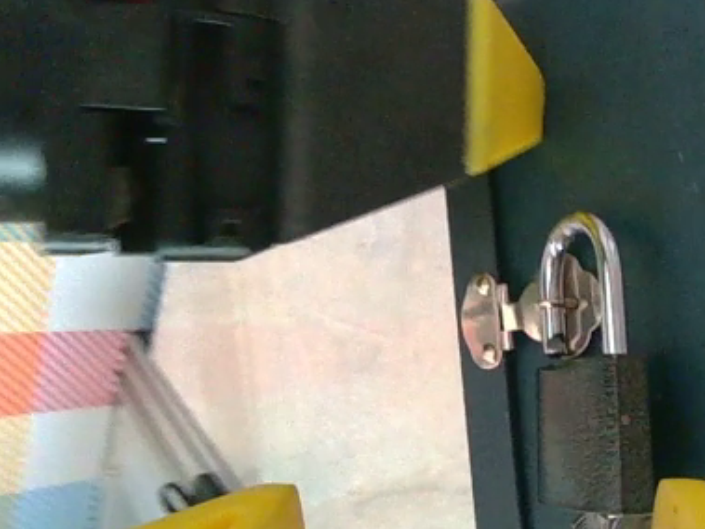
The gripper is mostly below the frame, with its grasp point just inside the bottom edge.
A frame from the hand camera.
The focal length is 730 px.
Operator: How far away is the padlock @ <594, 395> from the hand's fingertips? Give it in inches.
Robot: 1.9 inches
